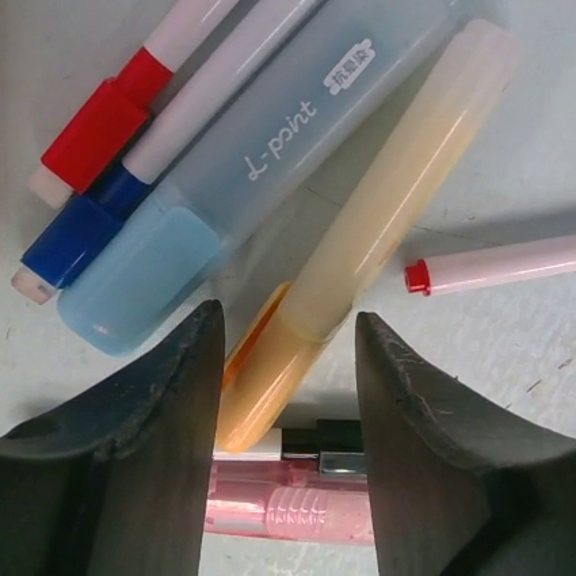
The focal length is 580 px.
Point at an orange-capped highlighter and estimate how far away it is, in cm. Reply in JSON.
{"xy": [309, 305], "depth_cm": 13.3}
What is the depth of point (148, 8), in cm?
12.7
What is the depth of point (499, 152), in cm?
14.5
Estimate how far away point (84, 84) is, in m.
0.133
